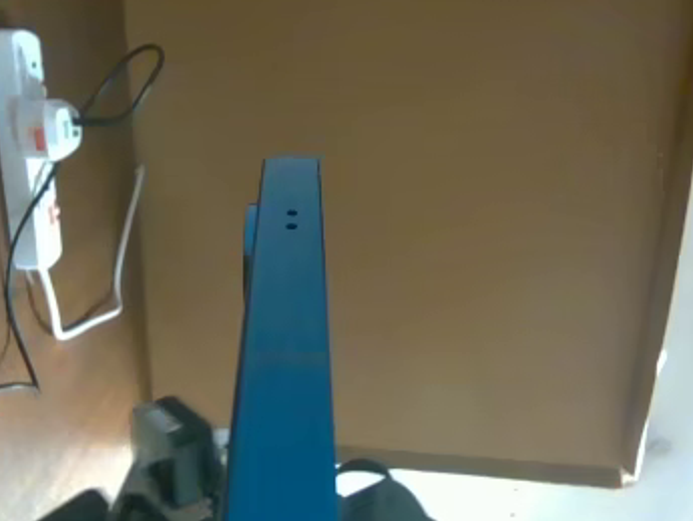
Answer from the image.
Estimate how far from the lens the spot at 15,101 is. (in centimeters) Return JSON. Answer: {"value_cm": 53.6}
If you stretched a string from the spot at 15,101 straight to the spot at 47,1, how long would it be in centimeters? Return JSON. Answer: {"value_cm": 16.8}
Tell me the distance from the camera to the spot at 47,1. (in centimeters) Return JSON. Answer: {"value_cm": 64.4}
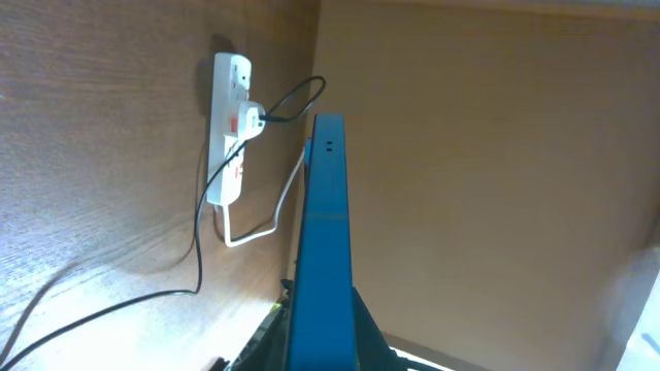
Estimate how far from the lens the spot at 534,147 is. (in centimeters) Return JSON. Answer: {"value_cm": 69.1}
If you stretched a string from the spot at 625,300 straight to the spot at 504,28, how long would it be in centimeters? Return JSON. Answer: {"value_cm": 61.3}
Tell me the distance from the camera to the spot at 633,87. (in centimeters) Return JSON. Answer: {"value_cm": 63.2}
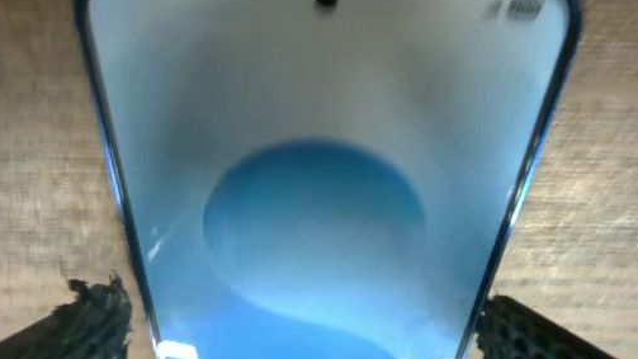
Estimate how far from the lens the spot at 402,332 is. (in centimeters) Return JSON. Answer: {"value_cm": 9.9}
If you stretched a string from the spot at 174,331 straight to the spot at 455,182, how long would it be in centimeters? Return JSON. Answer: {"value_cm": 7.5}
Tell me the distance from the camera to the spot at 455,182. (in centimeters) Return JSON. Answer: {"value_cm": 8.1}
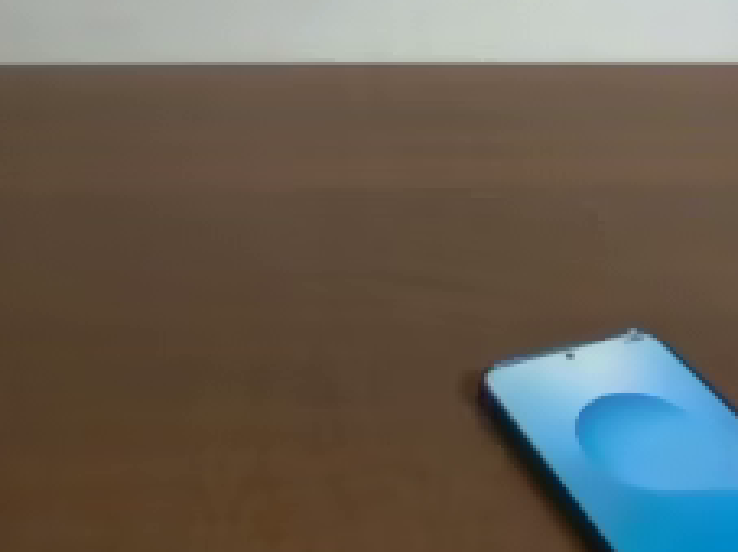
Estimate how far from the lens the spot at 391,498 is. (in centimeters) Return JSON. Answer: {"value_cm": 34.2}
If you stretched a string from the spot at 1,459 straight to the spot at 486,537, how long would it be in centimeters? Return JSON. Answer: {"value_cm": 15.7}
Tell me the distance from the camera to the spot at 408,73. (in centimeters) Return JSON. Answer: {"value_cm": 62.1}
